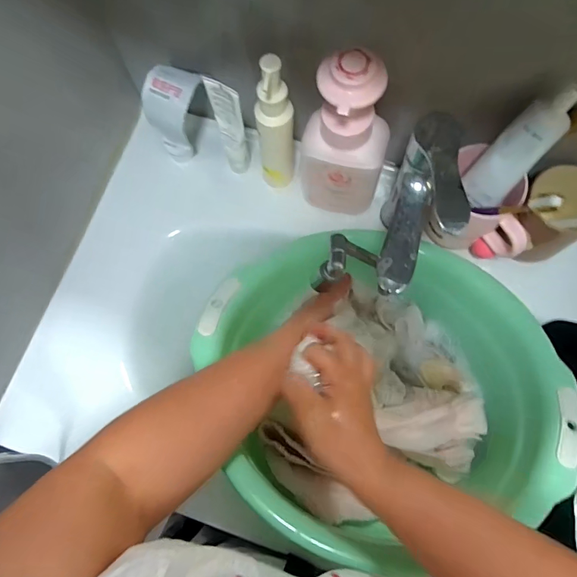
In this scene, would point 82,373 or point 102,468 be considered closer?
point 102,468

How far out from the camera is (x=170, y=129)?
516 millimetres

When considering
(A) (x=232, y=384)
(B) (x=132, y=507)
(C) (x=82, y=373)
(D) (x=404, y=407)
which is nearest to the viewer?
(B) (x=132, y=507)

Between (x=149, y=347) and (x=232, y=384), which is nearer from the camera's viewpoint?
(x=232, y=384)

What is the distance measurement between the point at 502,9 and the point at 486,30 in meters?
0.020

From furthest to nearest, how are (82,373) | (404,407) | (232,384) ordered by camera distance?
(82,373), (404,407), (232,384)

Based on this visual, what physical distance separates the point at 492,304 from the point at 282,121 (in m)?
0.317

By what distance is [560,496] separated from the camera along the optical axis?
346 millimetres

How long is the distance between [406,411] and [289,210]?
0.994 feet

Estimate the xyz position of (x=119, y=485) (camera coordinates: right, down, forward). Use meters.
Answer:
(-0.108, 0.126, 0.253)

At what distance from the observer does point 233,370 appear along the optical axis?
338 mm

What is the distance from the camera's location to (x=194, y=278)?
0.567 metres

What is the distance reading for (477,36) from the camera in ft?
1.453

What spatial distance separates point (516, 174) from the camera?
1.397ft

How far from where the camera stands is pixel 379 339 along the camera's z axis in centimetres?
44.9

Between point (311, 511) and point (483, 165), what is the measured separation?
399 millimetres

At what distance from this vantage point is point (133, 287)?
0.550 metres

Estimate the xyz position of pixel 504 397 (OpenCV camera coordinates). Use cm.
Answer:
(25.0, 12.7, 46.8)

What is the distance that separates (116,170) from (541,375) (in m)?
0.579

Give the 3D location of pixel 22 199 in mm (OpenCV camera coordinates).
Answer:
(-347, -114, 545)

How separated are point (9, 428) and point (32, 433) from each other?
0.028 meters

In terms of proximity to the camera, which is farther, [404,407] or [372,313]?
[372,313]

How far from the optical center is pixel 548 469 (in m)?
0.364
